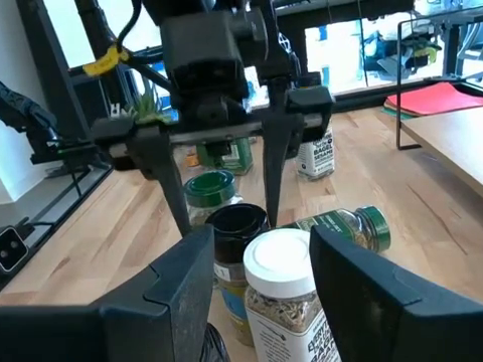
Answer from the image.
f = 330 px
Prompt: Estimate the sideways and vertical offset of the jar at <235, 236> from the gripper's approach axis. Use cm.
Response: left 0.9 cm, down 4.9 cm

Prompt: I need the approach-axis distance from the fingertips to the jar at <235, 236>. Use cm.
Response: 8.6 cm

